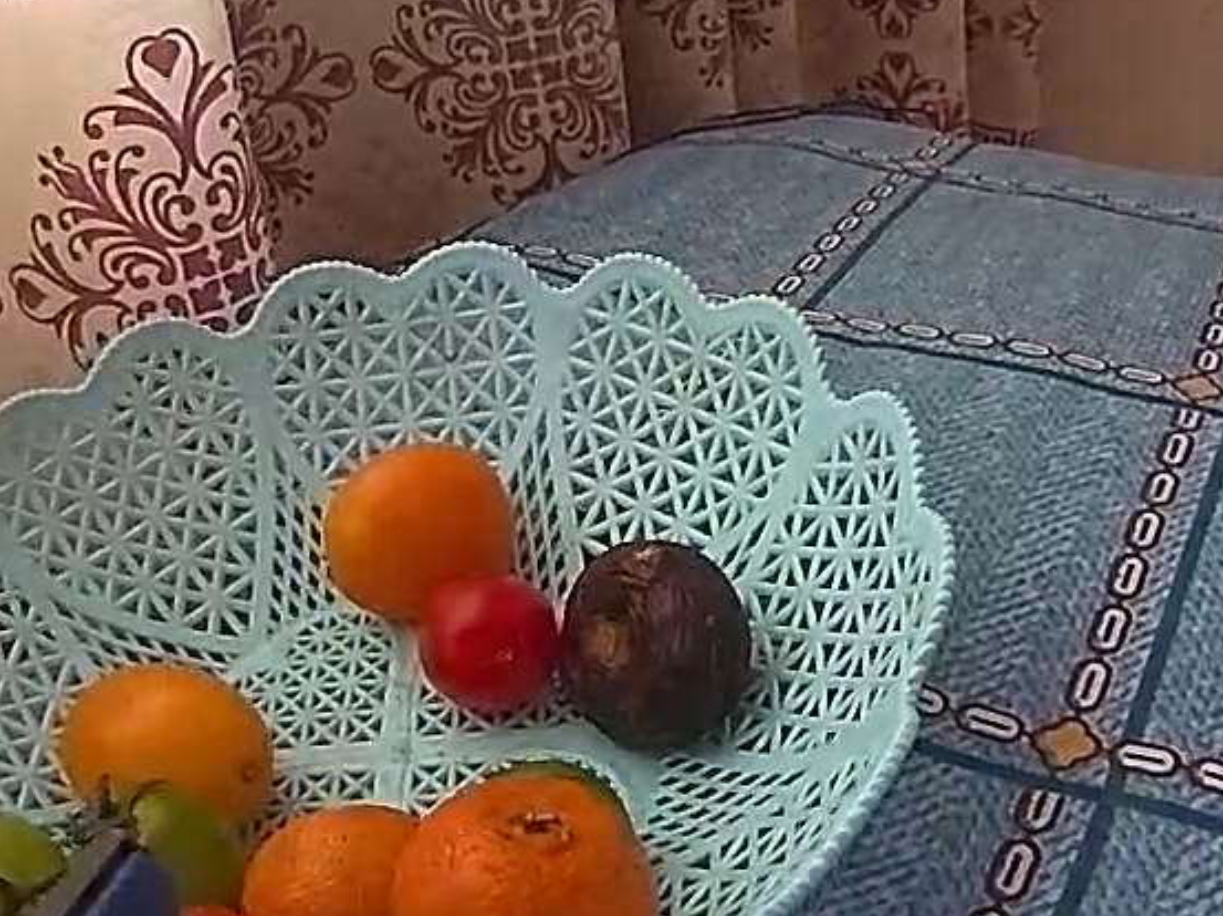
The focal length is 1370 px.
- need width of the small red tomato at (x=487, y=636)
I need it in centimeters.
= 2.8
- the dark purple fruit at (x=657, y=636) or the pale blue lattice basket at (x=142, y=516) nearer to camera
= dark purple fruit
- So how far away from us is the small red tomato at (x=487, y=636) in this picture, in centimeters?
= 26.0
